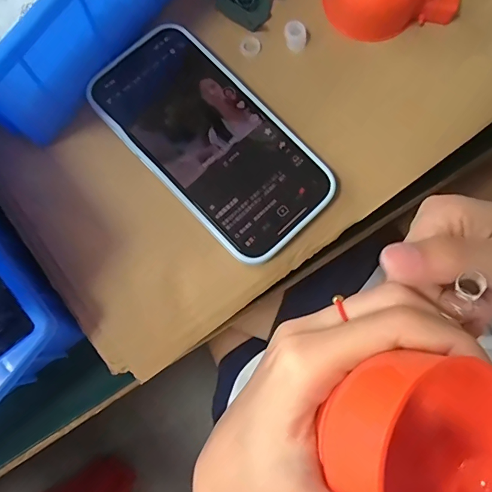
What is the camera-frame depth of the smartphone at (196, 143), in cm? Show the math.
Edges: (124, 52), (300, 232)
Actual size across the view ≈ 14.7 cm
Size in pixels = √((300 - 124)² + (232 - 52)²) = 252 px
Focal length ≈ 420 px
Distance = focal length × actual size / size in pixels = 420 × 14.7 / 252 = 24.5 cm
